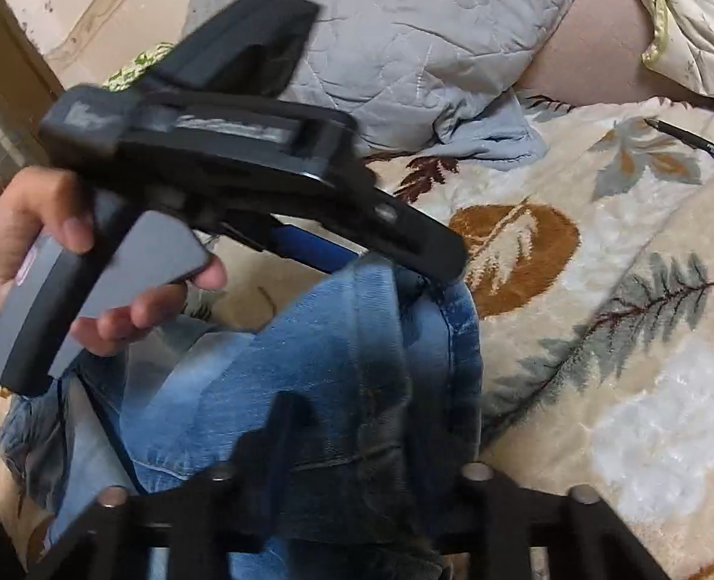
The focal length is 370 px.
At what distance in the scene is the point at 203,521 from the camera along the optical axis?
58mm

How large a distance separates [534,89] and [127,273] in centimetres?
43.6

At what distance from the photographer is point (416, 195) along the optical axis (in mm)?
314

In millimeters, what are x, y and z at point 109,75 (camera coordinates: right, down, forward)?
(-808, -726, 875)

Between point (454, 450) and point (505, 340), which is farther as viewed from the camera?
point (505, 340)

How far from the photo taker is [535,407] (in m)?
0.162

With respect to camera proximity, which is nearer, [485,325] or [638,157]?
[485,325]

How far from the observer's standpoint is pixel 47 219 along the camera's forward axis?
8.7 cm

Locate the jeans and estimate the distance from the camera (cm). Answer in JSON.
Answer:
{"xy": [314, 360], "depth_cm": 11.9}

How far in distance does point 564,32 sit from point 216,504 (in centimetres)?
48.1

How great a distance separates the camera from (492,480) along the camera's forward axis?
72 mm

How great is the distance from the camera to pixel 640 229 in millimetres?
203

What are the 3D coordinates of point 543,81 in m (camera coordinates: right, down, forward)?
(0.217, -0.242, 0.341)

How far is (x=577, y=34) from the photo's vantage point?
0.940 ft

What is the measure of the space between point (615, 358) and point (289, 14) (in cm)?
22.1

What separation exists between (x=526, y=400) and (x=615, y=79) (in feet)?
1.276

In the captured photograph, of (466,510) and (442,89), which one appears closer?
(466,510)

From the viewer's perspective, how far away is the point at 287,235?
20.3 centimetres
